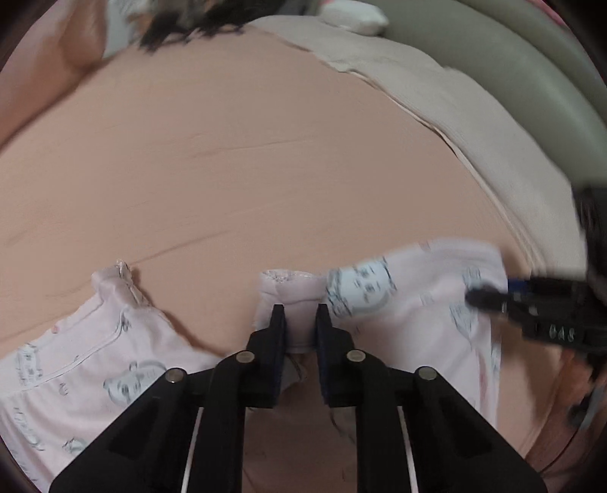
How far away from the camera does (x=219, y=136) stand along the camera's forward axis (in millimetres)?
160

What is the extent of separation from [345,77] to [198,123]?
9.51 inches

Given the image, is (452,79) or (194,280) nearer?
(194,280)

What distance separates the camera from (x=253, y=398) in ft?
0.21

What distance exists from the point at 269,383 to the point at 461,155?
1.031 ft

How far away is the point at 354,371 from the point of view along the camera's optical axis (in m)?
0.07

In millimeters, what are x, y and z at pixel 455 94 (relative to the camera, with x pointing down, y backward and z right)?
(-285, -281, 286)

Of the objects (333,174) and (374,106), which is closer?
(333,174)

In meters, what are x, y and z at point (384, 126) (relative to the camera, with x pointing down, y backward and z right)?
(-0.131, -0.212, 0.090)

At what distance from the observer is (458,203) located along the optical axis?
0.581ft

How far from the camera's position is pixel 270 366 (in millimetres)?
74

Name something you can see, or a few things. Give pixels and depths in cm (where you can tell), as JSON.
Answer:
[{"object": "pale pink garment", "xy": [417, 299]}, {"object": "peach bed sheet", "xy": [247, 159], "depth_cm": 15.1}, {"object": "beige ribbed blanket", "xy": [436, 99], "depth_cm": 27.4}]

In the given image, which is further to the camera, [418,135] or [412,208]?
[418,135]

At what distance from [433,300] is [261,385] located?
11.8 cm

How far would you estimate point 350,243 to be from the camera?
0.440 feet

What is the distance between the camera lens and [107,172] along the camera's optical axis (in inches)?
5.03

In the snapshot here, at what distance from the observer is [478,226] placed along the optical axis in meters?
0.17

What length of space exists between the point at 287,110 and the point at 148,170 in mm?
135
